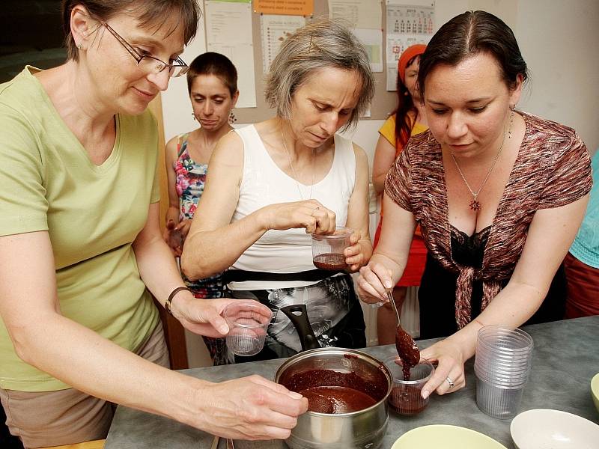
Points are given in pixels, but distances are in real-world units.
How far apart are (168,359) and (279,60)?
1.08 m

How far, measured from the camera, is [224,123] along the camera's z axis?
8.18ft

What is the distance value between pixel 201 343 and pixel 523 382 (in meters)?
2.31

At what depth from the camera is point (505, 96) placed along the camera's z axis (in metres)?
1.25

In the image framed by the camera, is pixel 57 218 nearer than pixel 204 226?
Yes

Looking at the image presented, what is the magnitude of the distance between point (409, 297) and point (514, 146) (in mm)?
2040

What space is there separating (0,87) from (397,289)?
8.04ft

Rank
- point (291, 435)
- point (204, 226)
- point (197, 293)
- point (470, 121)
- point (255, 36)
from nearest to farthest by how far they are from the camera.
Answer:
point (291, 435)
point (470, 121)
point (204, 226)
point (197, 293)
point (255, 36)

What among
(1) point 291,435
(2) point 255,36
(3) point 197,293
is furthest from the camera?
(2) point 255,36

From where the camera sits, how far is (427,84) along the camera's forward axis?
1.29 metres

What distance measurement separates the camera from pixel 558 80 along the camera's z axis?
11.1 feet

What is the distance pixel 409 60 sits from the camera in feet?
9.16

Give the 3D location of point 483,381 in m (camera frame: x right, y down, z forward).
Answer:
(0.42, 0.36, 1.04)

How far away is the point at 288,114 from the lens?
5.14 feet

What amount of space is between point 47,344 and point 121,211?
47 cm

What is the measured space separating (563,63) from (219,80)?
2584 mm

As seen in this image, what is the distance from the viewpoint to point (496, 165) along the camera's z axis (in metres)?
1.43

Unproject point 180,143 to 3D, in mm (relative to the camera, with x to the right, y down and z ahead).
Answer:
(-657, -447, 2525)

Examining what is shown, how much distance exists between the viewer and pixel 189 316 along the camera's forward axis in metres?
1.25

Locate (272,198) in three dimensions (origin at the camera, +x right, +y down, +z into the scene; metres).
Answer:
(-0.09, -0.09, 1.57)

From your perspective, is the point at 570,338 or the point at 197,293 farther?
the point at 197,293

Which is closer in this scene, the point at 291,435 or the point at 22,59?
the point at 291,435

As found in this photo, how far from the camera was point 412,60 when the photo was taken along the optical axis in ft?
9.11
